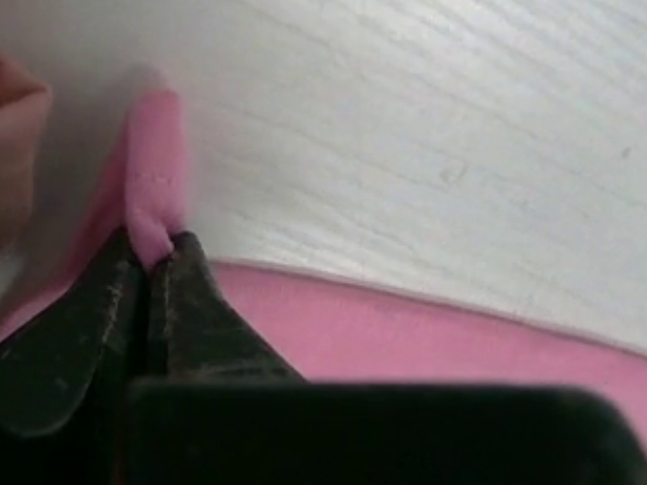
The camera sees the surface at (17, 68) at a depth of 12.2 cm.
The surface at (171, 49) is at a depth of 13.5 cm.
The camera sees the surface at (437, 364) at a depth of 17.5 cm.
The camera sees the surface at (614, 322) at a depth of 18.1 cm.
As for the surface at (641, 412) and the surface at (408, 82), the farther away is the surface at (641, 412).
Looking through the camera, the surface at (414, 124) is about 15.1 cm away.
